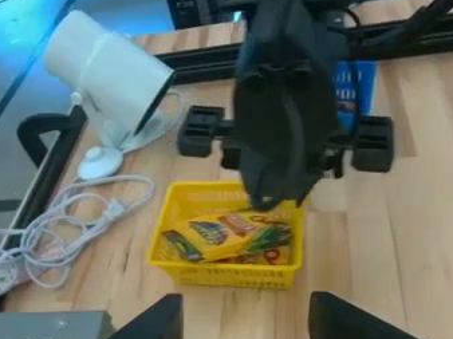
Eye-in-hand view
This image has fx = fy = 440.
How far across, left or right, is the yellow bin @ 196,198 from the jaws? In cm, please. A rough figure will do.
Left: 3 cm
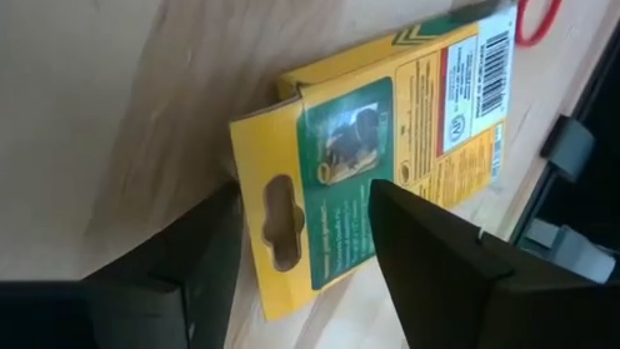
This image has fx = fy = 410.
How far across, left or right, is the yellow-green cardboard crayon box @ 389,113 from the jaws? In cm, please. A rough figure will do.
Right: 2 cm
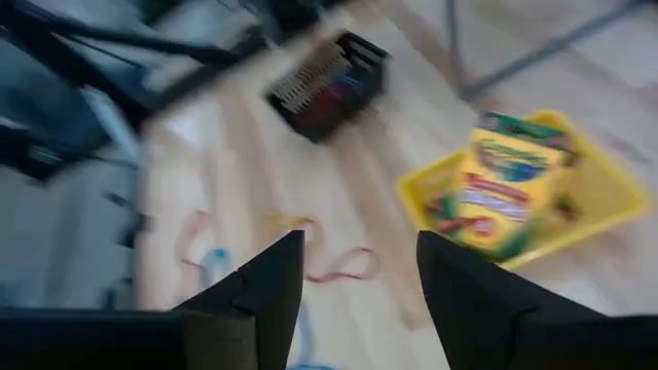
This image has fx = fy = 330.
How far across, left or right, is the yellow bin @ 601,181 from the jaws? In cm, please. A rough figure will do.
Right: 21 cm
